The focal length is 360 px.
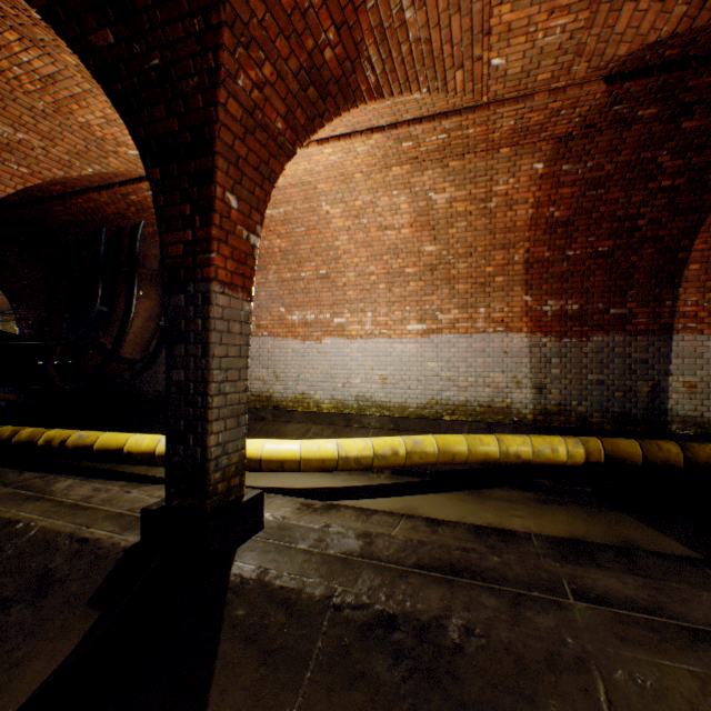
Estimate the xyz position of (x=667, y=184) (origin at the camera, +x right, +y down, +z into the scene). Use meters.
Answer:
(4.46, -2.44, 5.09)

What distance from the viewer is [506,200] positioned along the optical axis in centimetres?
573

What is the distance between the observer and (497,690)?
60.6 inches

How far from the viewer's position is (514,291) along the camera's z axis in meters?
6.41

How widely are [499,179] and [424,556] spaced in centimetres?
539

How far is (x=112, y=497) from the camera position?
339 centimetres

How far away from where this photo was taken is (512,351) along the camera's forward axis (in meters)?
6.48

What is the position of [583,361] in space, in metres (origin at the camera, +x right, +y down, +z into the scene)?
(3.92, 0.11, 6.11)

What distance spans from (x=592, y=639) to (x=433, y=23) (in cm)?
446

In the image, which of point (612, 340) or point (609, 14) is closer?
point (609, 14)

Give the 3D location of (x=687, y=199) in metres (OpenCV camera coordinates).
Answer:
(4.81, -2.26, 5.16)

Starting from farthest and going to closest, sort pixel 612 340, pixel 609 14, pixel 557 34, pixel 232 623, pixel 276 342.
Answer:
pixel 276 342, pixel 612 340, pixel 557 34, pixel 609 14, pixel 232 623

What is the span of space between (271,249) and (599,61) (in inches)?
228

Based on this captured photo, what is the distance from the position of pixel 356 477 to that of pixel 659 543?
143 inches

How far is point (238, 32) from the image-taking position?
87.0 inches

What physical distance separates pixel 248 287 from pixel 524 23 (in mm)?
3430

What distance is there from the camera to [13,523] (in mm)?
2865

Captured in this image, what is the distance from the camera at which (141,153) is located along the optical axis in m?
2.62

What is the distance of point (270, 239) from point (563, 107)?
208 inches

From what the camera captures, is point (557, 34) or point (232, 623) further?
point (557, 34)

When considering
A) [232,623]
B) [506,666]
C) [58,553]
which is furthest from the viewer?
[58,553]

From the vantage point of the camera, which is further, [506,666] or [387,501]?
[387,501]

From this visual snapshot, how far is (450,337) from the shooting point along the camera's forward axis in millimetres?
6836
